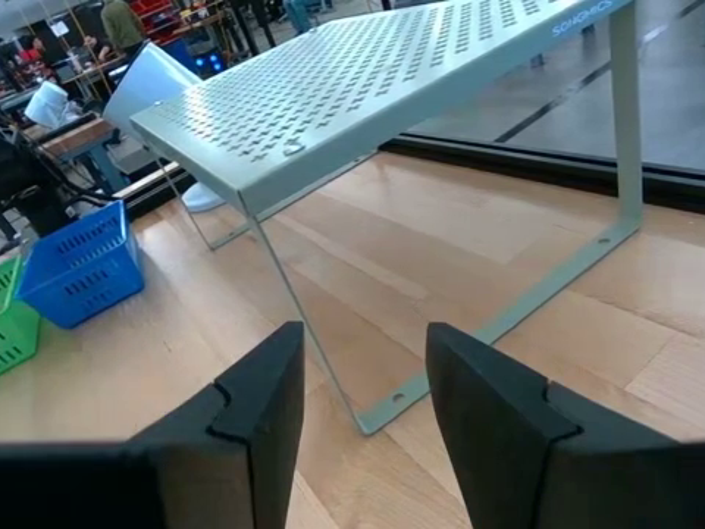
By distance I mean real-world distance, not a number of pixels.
> I want to know how far point x=501, y=74 is from point x=9, y=144. Round it. Reply in plain English.
Somewhere around 22 inches.
> I want to know how far point x=231, y=77 is from point x=332, y=440. Round it. Reply in plain English.
Somewhere around 12 inches.
> I want to know how far point x=345, y=359 is from point x=12, y=138. Round it. Reply in plain English.
Somewhere around 20 inches.
> Point x=332, y=440 vs point x=345, y=359: is the first one nearer the camera?
yes
> Range to point x=12, y=138? Round it. Reply in plain English.
Somewhere near 22 inches.
> Depth reading at point x=9, y=144? Round it. Reply in plain English.
21 inches.
> Quick one: point x=231, y=77 nearer the lens than point x=680, y=376?
no
